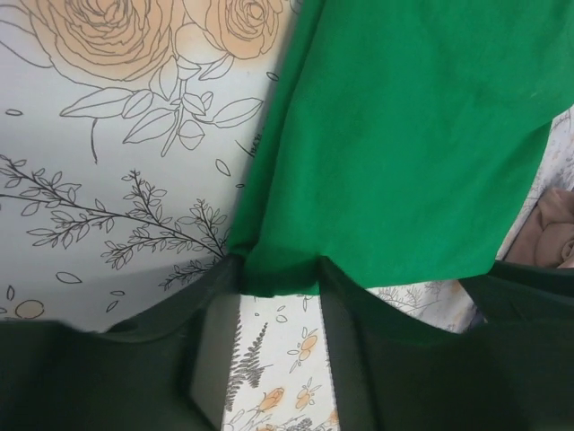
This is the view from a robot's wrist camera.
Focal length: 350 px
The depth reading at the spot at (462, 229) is 23.8 cm.
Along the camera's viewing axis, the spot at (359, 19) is 12.4 cm out.
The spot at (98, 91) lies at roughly 9.4 cm from the camera.
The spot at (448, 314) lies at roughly 37.6 cm from the camera.
